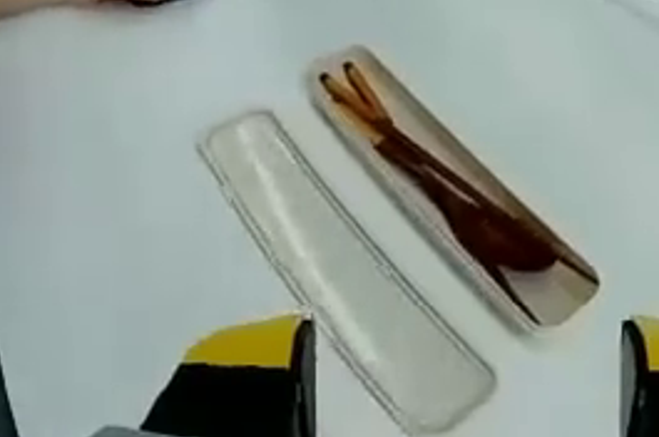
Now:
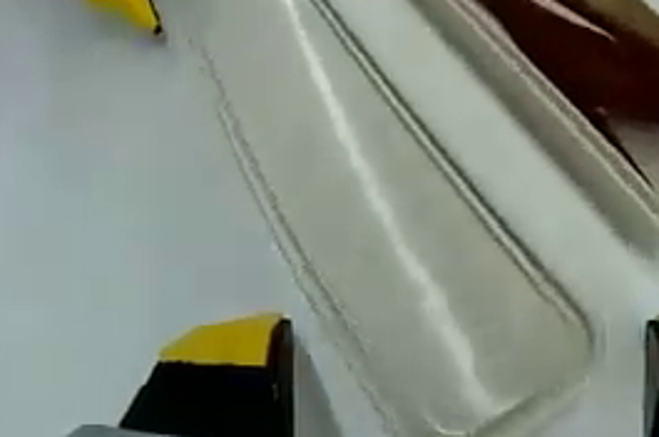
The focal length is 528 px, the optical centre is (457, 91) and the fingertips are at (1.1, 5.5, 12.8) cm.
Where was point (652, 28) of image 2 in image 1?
[525, 217]
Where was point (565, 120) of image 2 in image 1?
[476, 270]
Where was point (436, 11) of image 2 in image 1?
[393, 191]
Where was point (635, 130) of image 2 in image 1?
[513, 273]
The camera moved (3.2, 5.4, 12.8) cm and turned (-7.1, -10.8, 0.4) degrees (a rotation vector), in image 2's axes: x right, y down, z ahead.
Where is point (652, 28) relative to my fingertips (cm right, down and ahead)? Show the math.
Match in image 1: (525, 217)
Lens distortion: too large to triangulate
Depth ≈ 15.7 cm
Right of the camera ≈ 6.1 cm
Down from the camera ≈ -2.0 cm
From the fingertips = (right, down, depth) - fingertips = (6.1, -2.0, 15.7) - (1.1, 5.5, 12.8) = (5.0, -7.5, 2.9) cm
Would closing now pinch that exact spot? no
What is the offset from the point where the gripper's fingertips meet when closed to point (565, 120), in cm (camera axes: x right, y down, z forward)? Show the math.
Match in image 1: (476, 270)
Lens distortion: too large to triangulate
Depth ≈ 14.5 cm
Right of the camera = (x - centre x) * depth / focal length = (565 - 457) * 14.5 / 528 = 3.0 cm
Down from the camera = (y - centre y) * depth / focal length = (120 - 91) * 14.5 / 528 = 0.8 cm
From the fingertips = (right, down, depth) - fingertips = (3.0, 0.8, 14.5) - (1.1, 5.5, 12.8) = (1.9, -4.7, 1.7) cm
Would closing now pinch that exact spot? no
